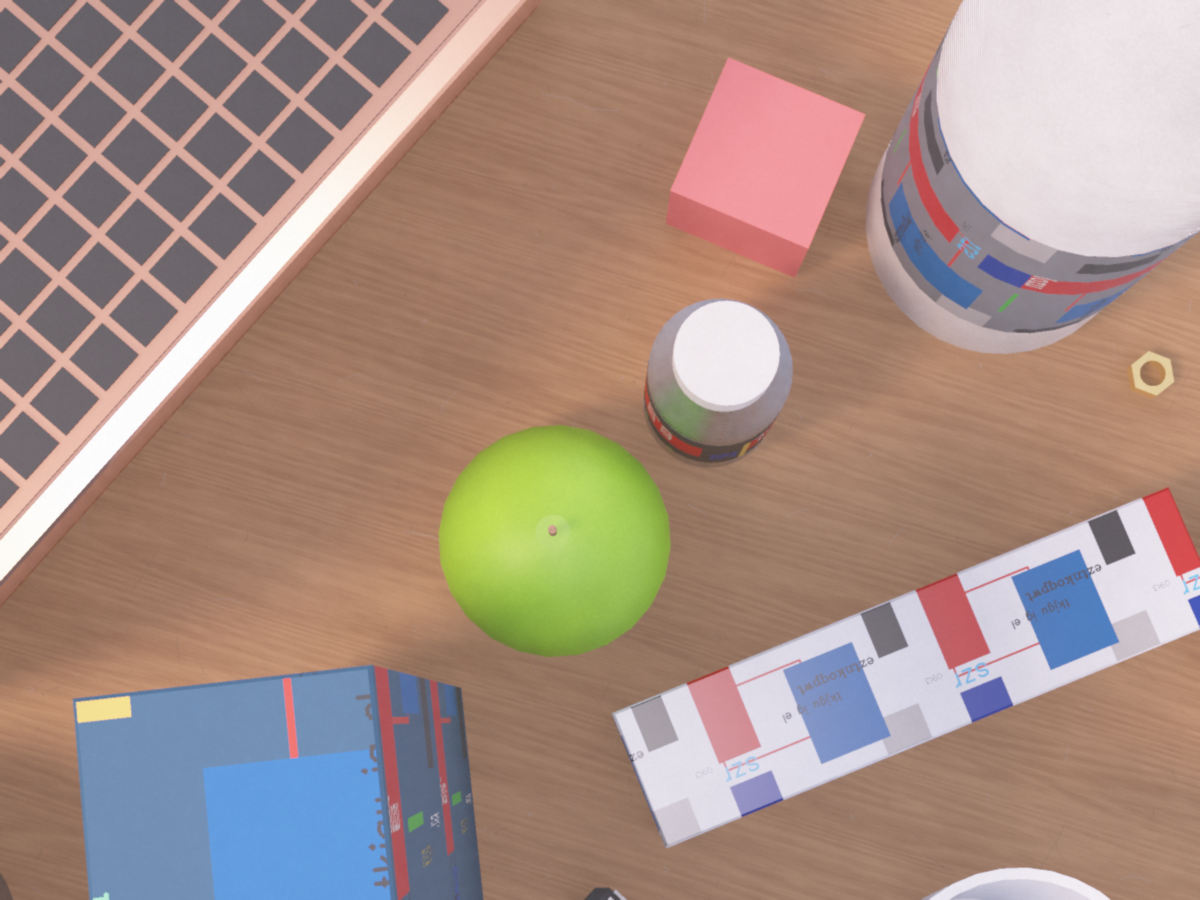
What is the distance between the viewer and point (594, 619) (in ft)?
2.204

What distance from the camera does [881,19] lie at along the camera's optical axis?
2.465 ft

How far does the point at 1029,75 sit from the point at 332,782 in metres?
0.223

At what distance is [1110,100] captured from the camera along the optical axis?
1.616 feet

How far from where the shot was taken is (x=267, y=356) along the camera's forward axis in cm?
73.7

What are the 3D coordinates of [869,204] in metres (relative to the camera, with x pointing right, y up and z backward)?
(0.088, 0.080, -0.734)

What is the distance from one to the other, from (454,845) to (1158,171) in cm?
25.8

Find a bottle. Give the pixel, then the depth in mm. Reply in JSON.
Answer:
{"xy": [716, 382], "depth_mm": 636}

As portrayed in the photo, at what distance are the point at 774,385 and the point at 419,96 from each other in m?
0.163

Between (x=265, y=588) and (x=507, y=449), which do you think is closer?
(x=507, y=449)

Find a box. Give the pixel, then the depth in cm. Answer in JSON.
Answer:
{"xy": [914, 667], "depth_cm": 68.7}

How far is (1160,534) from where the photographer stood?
0.693 m

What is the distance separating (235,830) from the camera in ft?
1.397

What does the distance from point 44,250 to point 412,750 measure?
0.295 metres

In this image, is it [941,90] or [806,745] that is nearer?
[941,90]

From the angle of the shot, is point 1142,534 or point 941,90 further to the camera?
point 1142,534

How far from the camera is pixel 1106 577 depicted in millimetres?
691

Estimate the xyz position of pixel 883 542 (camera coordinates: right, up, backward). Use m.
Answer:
(0.092, -0.030, -0.730)

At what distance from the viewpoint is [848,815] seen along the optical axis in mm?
720
